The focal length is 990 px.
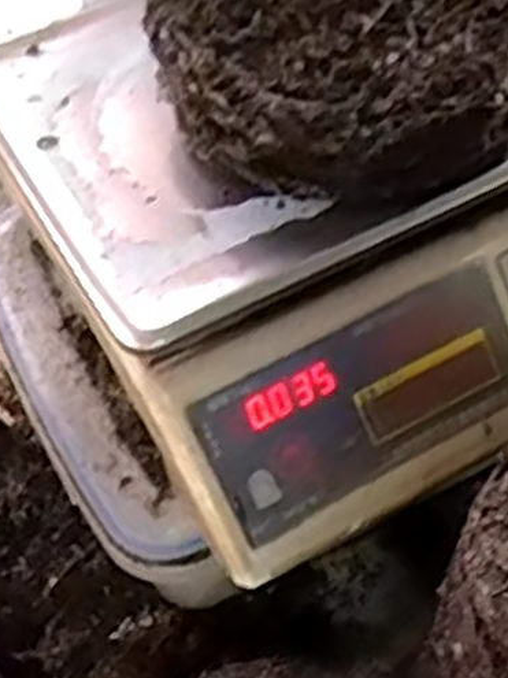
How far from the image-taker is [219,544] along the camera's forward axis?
0.500 m

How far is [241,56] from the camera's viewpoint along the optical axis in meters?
0.491

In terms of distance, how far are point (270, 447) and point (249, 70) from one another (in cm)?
18.3

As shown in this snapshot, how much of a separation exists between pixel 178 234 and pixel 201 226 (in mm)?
14

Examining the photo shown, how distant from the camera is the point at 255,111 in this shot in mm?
470

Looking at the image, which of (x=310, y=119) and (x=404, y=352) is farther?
(x=404, y=352)

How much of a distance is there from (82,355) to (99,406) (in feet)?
0.122

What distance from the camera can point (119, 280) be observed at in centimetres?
48.9

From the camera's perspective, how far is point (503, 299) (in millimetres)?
544

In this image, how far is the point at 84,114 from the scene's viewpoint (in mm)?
546

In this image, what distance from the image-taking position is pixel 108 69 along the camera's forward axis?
56.5 cm

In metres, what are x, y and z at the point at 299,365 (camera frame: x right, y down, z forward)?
(0.024, 0.014, 0.516)

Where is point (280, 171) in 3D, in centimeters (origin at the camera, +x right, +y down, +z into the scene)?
(1.3, -8.0, 49.5)

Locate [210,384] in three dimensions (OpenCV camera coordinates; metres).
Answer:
(-0.022, 0.023, 0.498)

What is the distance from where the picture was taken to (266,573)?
505 millimetres

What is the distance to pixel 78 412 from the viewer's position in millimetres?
600

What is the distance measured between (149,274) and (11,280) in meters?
0.204

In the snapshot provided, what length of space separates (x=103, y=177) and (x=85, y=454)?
6.42 inches
